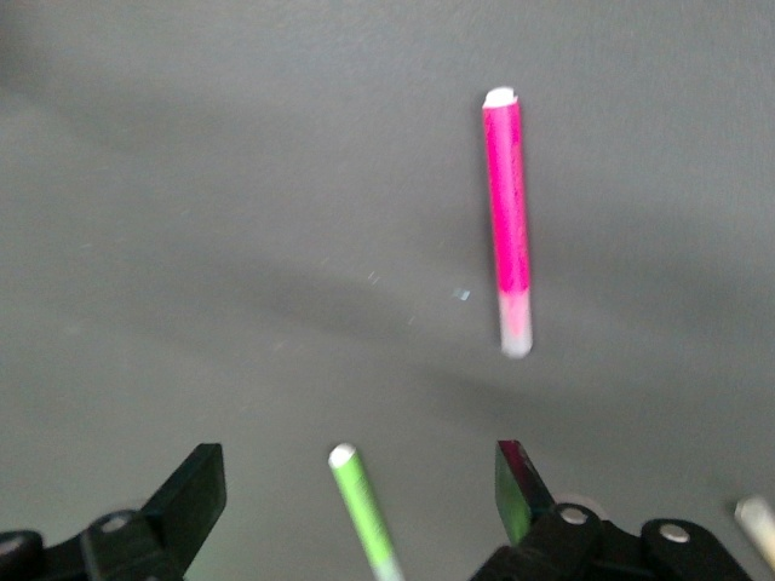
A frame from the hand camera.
How far forward, along the gripper's axis, is the pink marker at pixel 501,108 from the tips of the jaws? Use mm.
60 mm or so.
gripper to the pink marker at pixel 501,108: go left or go right?
Hmm, right.
